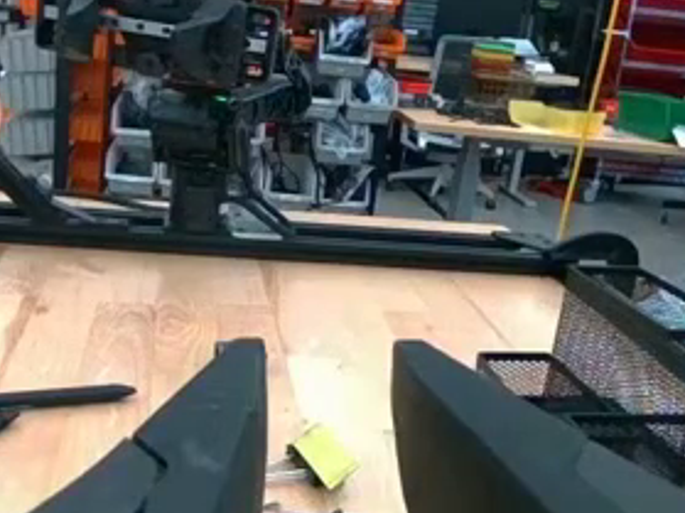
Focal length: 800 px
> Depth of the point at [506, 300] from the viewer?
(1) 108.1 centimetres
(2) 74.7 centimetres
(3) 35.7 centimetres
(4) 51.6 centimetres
2
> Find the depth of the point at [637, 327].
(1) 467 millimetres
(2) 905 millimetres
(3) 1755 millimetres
1
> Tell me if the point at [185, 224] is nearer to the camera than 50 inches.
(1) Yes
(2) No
1
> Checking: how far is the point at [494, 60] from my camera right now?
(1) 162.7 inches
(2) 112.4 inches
2
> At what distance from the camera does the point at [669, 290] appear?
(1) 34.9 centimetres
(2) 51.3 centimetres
2
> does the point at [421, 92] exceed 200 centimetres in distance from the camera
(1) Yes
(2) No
1
